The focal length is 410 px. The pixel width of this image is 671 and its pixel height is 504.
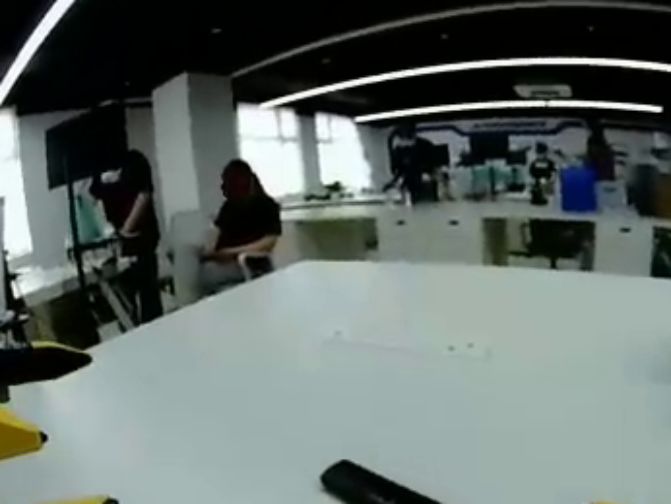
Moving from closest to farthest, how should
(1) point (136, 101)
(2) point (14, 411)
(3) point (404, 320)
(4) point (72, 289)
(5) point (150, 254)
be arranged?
(2) point (14, 411)
(3) point (404, 320)
(4) point (72, 289)
(5) point (150, 254)
(1) point (136, 101)

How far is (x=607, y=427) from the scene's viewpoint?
13.58 inches

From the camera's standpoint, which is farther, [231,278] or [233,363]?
[231,278]

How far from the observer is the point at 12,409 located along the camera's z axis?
1.580ft

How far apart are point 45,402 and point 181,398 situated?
0.847ft

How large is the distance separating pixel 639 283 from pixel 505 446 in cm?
76.7

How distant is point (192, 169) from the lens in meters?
3.442

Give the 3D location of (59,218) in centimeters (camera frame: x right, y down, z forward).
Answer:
(-252.3, -40.0, 314.9)

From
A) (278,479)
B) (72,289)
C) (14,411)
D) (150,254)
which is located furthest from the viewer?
(150,254)

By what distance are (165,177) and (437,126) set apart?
3235mm

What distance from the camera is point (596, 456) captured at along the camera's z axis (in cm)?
30.5

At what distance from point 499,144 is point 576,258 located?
2273 mm

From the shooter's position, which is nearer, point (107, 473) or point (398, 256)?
point (107, 473)

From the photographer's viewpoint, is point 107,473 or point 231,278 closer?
point 107,473

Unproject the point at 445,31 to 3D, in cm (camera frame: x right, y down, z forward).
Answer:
(99.1, -209.5, 335.5)

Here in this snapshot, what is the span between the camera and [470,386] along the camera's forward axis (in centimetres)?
48.3

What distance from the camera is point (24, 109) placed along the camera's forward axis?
2888 mm

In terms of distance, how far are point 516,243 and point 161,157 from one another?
10.717 ft

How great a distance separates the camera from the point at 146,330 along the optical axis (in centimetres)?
82.8

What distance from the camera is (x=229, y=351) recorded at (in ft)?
2.206

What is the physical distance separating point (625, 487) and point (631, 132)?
17.219 ft

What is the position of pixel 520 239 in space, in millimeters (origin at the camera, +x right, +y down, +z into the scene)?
(1492, -135, 3091)

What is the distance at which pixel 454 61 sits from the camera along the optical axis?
397.5 cm
